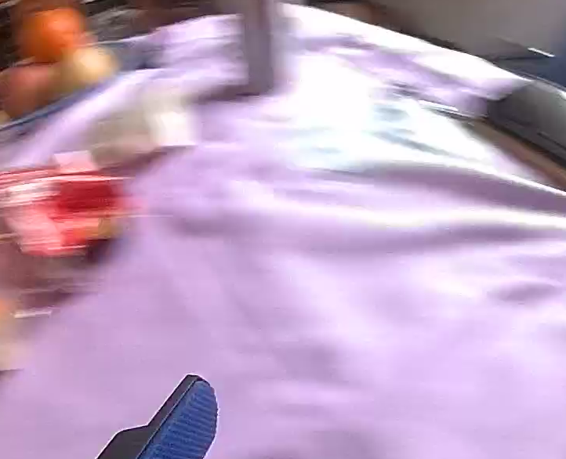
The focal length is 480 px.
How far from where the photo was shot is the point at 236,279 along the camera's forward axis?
0.262 m

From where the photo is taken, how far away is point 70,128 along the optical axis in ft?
1.651

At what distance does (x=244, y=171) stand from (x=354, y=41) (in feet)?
1.077

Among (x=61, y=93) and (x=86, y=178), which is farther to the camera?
(x=61, y=93)

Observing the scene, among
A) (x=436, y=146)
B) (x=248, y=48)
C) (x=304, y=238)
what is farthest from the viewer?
(x=248, y=48)

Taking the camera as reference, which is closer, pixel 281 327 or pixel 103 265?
pixel 281 327

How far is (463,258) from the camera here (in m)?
0.241

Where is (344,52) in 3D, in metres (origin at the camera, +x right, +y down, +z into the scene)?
(0.068, -0.219, 0.565)

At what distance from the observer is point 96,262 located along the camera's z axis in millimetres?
296

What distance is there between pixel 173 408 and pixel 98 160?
337mm

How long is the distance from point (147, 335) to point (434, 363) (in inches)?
5.61

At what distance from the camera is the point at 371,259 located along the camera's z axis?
0.835ft

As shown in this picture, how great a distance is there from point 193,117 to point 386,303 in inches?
12.33

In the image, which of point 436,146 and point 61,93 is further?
point 61,93

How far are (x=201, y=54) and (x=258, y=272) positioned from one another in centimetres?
50.4

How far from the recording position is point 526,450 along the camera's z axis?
0.146 m

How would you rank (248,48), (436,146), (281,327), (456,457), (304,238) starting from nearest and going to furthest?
(456,457), (281,327), (304,238), (436,146), (248,48)

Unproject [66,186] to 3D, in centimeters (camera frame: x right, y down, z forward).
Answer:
(-14.8, -2.9, 30.1)

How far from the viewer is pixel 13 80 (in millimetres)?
540

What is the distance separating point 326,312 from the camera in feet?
0.756

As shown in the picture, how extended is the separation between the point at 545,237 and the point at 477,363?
0.326ft

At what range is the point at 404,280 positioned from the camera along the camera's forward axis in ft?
0.776

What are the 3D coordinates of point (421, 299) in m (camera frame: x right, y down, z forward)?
(0.066, 0.034, 0.224)
